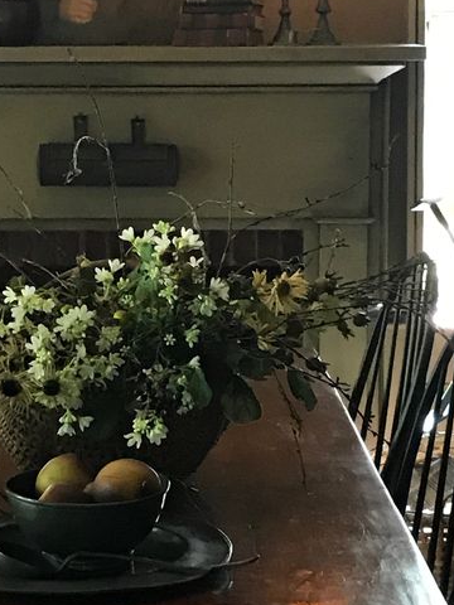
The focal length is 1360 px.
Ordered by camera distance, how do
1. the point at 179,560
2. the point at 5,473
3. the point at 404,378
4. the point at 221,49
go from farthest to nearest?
the point at 221,49 > the point at 404,378 > the point at 5,473 > the point at 179,560

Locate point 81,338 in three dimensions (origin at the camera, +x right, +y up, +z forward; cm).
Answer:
(-19, -5, 175)

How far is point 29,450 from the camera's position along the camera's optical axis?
1871 millimetres

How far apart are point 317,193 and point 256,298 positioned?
225cm

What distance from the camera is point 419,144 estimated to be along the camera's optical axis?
4.24 m

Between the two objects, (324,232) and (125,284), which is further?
(324,232)

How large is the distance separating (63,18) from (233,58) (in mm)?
585

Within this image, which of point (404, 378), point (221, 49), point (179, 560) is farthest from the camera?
point (221, 49)

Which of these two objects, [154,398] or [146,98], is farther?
[146,98]

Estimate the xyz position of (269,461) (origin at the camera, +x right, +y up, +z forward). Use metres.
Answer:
(0.07, -0.25, 2.19)

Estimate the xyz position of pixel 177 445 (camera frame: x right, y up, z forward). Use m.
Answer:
(-0.07, -0.20, 1.90)

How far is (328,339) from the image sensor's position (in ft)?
13.3

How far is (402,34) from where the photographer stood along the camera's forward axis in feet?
13.7

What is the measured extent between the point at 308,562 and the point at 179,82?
247 centimetres

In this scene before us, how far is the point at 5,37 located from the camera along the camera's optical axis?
12.9 feet

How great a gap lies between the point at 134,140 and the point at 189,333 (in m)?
2.30

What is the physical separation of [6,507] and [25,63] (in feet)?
7.15

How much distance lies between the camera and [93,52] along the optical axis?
12.6ft

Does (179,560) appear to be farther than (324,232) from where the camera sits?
No

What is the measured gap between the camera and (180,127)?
13.3ft

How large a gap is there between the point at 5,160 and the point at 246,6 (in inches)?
33.5

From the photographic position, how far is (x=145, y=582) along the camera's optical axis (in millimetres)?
1551

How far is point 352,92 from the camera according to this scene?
4.08 meters
